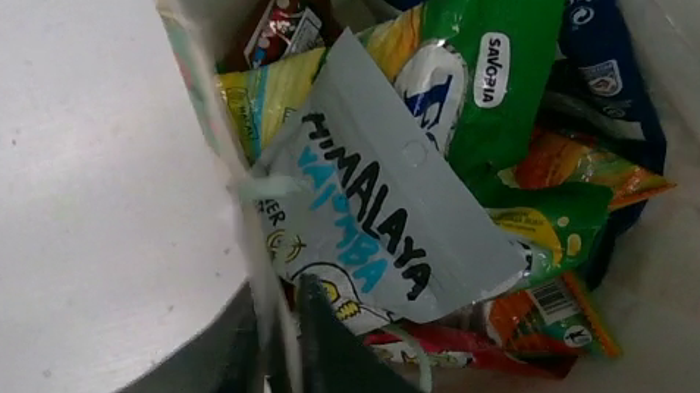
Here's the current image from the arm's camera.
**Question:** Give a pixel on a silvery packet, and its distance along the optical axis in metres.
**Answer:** (382, 214), 0.18 m

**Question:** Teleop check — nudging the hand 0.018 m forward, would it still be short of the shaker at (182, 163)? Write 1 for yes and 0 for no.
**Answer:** Not visible

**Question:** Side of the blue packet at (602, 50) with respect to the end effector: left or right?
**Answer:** Right

